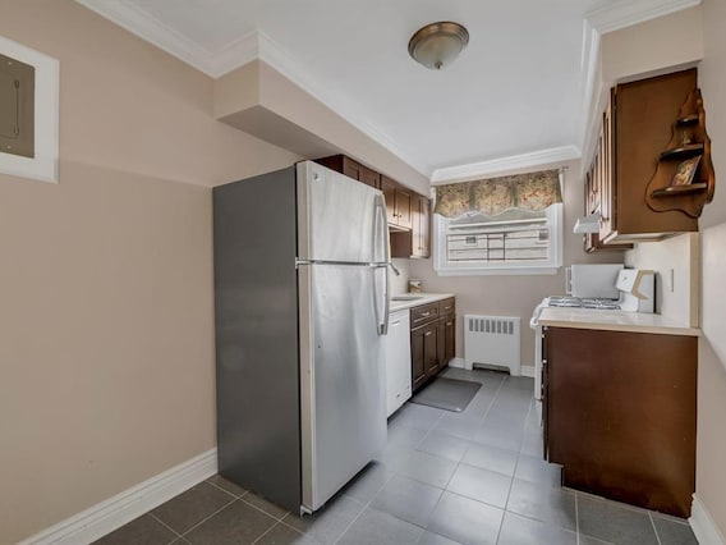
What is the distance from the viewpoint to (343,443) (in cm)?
190

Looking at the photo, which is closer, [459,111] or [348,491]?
[348,491]

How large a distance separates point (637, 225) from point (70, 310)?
277 centimetres

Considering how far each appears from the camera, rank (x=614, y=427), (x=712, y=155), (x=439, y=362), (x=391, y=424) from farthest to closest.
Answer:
(x=439, y=362) → (x=391, y=424) → (x=614, y=427) → (x=712, y=155)

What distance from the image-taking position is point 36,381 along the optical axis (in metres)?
1.45

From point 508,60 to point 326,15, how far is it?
1170mm

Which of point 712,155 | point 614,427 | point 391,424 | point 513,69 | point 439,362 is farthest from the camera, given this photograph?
point 439,362

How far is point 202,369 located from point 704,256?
108 inches

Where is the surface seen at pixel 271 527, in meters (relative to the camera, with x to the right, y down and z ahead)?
(-0.45, 1.25, 1.66)

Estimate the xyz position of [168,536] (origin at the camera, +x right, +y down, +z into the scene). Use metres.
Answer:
(-0.92, 1.25, 1.61)

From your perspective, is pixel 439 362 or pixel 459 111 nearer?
pixel 459 111

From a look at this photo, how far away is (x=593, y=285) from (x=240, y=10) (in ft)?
11.4

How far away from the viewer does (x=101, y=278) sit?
5.43ft

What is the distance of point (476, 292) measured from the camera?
4.24 meters

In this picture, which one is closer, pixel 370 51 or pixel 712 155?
pixel 712 155

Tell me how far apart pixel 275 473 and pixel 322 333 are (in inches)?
32.0

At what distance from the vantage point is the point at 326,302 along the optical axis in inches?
70.5

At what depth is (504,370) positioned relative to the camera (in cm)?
403

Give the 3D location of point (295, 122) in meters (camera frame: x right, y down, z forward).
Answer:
(-0.44, -0.98, 2.21)

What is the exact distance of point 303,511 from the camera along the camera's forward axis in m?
1.72

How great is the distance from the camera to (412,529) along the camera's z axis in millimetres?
1624

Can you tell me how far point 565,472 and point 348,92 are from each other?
2.85 meters

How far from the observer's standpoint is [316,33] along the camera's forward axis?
1908mm
